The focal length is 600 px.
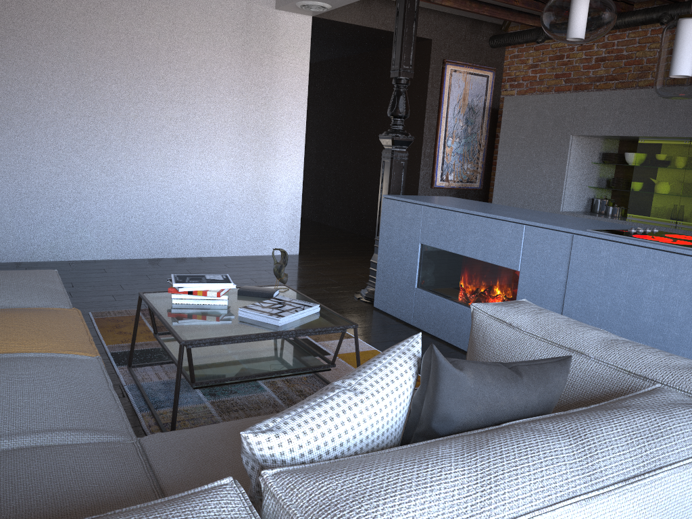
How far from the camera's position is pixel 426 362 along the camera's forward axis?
1177 mm

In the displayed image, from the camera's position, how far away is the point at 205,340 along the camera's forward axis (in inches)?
87.7

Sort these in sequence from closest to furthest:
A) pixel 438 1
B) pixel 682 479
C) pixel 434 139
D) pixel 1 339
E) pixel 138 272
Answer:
pixel 682 479 → pixel 1 339 → pixel 138 272 → pixel 438 1 → pixel 434 139

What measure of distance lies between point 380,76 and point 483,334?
625cm

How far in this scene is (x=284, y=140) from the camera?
20.0 feet

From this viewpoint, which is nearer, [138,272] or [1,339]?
[1,339]

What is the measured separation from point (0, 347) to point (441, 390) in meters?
1.61

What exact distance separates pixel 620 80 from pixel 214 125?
4017mm

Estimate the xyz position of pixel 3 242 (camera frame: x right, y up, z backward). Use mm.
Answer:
(-2878, 177, -5029)

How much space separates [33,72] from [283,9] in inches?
91.1

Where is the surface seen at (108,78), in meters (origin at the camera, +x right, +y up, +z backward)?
(-2.05, 1.60, -5.18)

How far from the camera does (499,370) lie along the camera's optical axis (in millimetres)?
1240

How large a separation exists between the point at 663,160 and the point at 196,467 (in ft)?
16.7

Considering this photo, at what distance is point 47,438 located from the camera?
1463 mm

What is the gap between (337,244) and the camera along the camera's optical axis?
7.23m

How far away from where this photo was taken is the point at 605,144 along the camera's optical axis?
5.88 metres

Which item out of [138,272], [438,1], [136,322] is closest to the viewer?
[136,322]

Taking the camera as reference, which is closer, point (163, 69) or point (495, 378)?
point (495, 378)

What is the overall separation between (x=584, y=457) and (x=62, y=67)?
17.1ft

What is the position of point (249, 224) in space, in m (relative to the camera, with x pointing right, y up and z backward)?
(-0.98, 0.40, -6.08)

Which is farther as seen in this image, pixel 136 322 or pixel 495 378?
pixel 136 322

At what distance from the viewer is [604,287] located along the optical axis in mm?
2721

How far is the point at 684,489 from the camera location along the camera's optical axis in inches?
41.5
